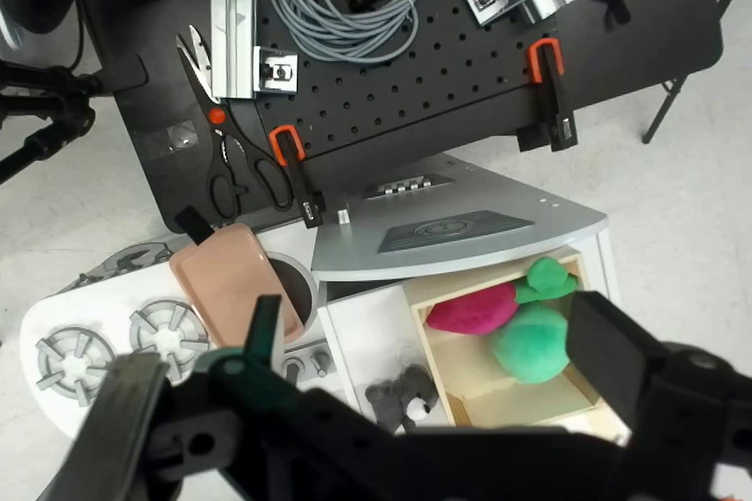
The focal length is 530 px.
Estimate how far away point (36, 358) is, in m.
0.918
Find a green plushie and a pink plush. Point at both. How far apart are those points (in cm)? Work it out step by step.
Green plushie: at (530, 345), depth ~ 41.2 cm
Pink plush: at (472, 314), depth ~ 41.5 cm
Difference across the image ~ 5.0 cm
Depth difference = 41.5 - 41.2 = 0.3 cm
Distance = sqrt(difference across the image**2 + depth difference**2) = sqrt(5.0**2 + 0.3**2) = 5.0 cm
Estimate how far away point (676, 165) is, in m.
1.241
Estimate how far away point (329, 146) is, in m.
0.546
